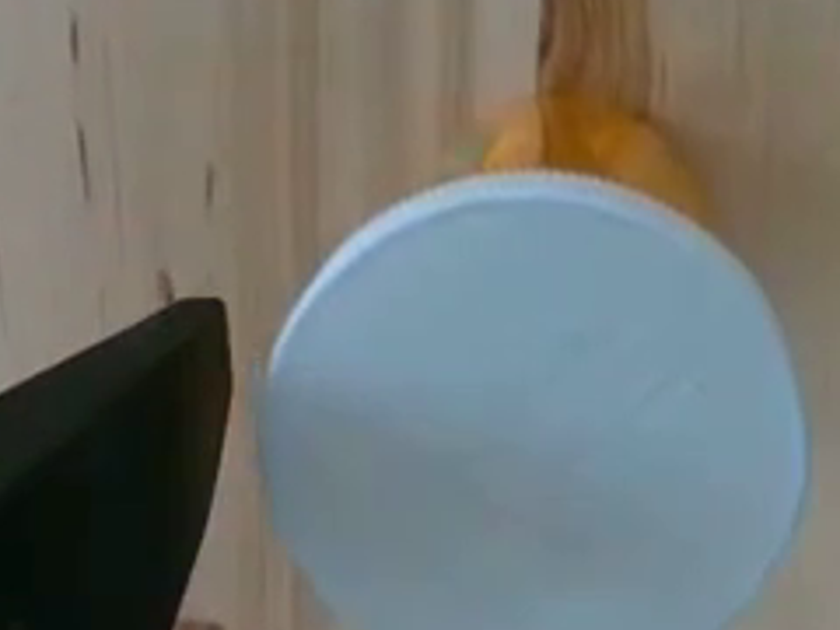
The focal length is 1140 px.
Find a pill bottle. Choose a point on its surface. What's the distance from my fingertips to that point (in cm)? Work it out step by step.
Where the fingertips would meet: at (596, 369), depth ≈ 11.0 cm
Pill bottle: at (537, 432), depth ≈ 9.1 cm
Forward = object depth − fingertip depth = 9.1 − 11.0 = -1.9 cm
Right of the fingertips ≈ -0.6 cm
Down from the fingertips ≈ 0.2 cm
Distance = √(forward² + right² + down²) = √((-1.9)² + (-0.6)² + 0.2²) = 2.0 cm
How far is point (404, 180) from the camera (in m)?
0.16
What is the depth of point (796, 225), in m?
0.15
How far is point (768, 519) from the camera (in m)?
0.09
